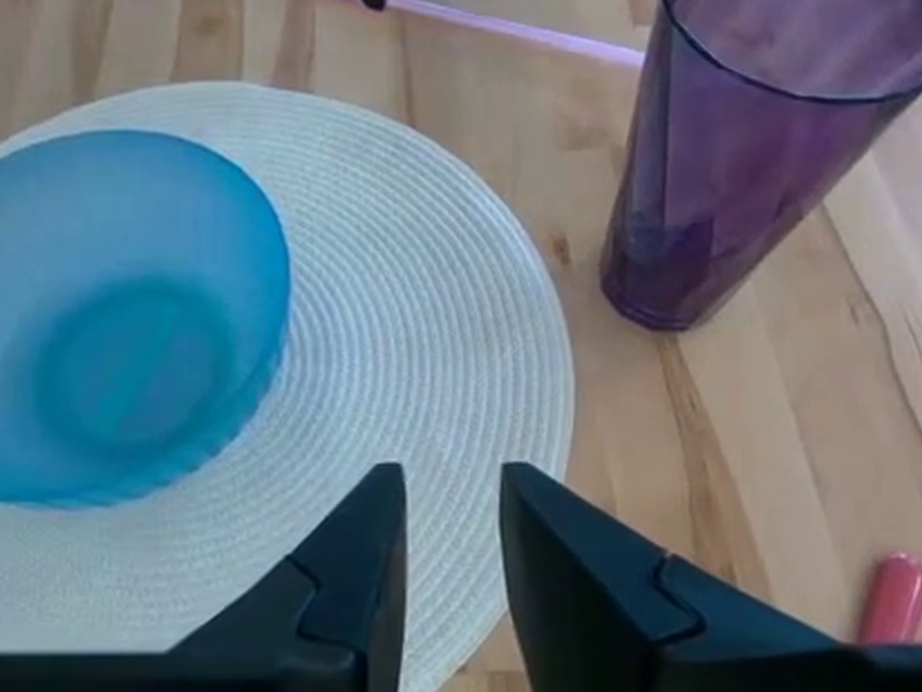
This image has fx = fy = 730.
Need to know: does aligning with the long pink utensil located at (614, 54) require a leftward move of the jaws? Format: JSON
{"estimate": false}
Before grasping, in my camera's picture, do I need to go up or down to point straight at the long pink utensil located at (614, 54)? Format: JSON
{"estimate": "up"}
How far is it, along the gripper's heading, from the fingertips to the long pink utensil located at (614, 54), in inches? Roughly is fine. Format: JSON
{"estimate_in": 15}
